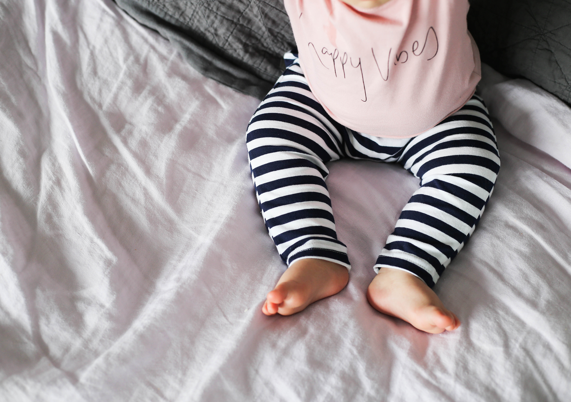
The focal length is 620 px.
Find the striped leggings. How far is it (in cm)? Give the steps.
Location: (325, 140)
Edges: (249, 156), (488, 200)
Size in the image = sqrt((488 - 249)^2 + (200 - 156)^2) = 243 px
Actual size: about 27.0 cm
Distance = focal length * actual size / size in the image = 620 * 27.0 / 243 = 68.9 cm
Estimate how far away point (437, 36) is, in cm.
65.9
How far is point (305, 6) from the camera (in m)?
0.714
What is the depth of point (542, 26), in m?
0.766
